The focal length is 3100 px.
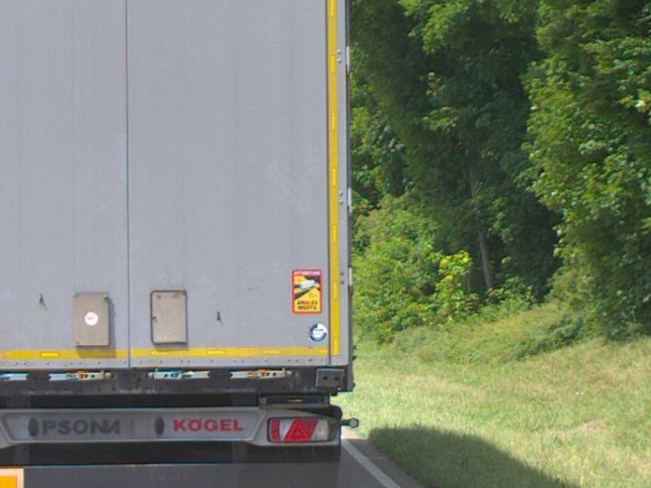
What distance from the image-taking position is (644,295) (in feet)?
204

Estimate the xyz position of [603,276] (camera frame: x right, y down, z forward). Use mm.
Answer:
(5964, 704, 66865)

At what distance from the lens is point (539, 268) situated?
79.4 meters

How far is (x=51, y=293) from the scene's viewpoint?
670 inches

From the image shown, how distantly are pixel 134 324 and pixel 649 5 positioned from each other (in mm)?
33842

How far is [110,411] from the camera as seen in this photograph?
20562 mm

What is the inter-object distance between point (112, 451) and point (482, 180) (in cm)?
6228

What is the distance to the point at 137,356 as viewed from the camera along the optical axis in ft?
55.8

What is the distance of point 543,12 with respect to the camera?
66.8 m

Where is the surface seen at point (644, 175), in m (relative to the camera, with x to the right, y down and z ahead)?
(6.00, -1.28, 58.62)

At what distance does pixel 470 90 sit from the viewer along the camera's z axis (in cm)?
7597

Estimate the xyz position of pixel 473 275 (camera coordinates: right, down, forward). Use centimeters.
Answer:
(365, 78, 7649)

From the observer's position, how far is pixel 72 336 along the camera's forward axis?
17048 mm

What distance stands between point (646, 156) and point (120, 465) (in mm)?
41607

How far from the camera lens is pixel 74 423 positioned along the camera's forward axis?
1713 centimetres
